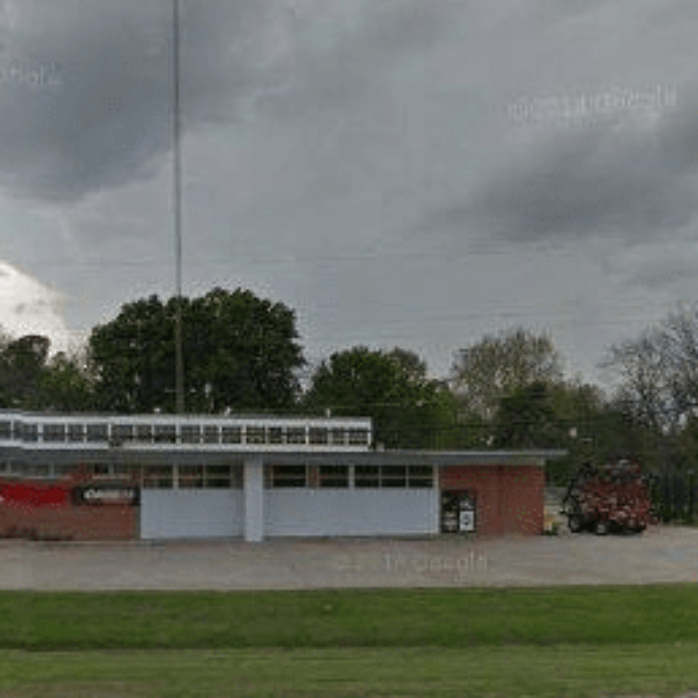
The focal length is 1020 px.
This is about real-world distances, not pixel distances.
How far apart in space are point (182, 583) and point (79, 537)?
1402 cm

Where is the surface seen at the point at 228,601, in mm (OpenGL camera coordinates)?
(-2177, -4632, -18094)

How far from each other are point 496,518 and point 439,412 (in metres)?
37.2

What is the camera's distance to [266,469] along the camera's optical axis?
37.2 meters

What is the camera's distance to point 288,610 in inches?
674

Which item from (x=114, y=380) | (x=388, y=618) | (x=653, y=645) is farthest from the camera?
(x=114, y=380)

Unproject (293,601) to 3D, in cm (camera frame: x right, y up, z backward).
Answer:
(-99, -459, -1792)

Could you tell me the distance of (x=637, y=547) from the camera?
108 ft

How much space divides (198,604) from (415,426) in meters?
55.4

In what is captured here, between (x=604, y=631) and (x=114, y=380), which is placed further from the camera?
(x=114, y=380)

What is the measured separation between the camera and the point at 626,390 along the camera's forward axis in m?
72.2

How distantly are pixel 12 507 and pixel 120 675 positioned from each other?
25470mm

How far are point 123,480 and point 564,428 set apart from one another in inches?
1699

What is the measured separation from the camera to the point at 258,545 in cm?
3401

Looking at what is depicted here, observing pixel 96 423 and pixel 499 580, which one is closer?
pixel 499 580

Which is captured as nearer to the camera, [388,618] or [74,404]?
[388,618]

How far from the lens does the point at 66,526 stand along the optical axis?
3476cm

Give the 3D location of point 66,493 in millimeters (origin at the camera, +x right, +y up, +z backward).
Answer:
(-9738, -5132, -35122)

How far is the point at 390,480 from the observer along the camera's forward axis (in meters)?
38.5

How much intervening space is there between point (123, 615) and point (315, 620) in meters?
3.29

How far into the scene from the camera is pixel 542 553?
30612mm

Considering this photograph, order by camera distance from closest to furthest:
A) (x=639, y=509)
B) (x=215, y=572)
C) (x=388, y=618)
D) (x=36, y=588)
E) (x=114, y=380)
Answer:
(x=388, y=618) → (x=36, y=588) → (x=215, y=572) → (x=639, y=509) → (x=114, y=380)

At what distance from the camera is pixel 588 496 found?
41.2 m
